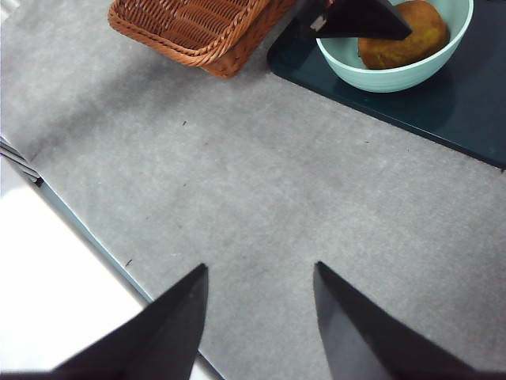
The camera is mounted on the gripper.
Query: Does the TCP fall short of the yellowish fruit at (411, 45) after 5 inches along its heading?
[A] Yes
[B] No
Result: A
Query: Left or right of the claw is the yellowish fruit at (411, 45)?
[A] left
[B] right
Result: B
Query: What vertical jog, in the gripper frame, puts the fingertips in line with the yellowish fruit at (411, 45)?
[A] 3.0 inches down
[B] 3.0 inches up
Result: B
